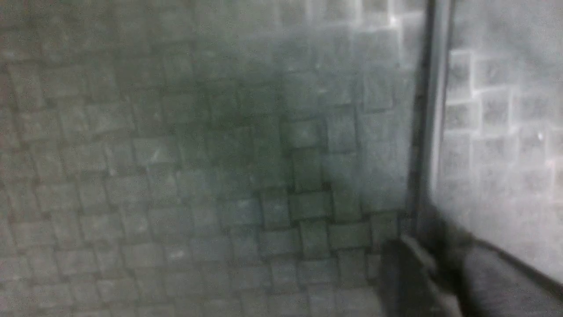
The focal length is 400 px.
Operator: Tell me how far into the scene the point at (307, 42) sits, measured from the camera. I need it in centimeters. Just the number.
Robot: 9.8
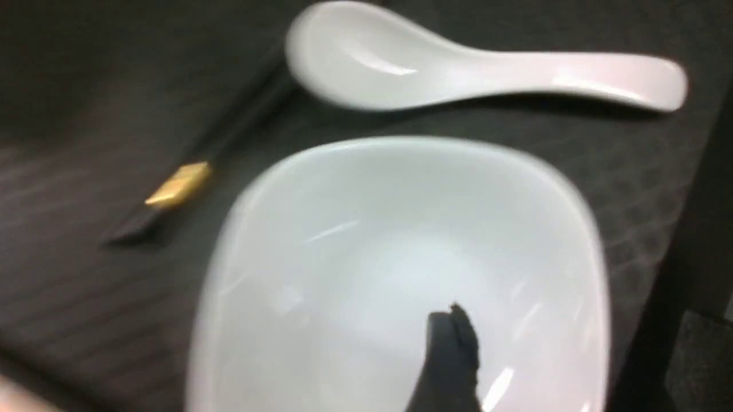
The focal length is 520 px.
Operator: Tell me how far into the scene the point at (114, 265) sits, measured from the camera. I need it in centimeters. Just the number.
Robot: 20.6
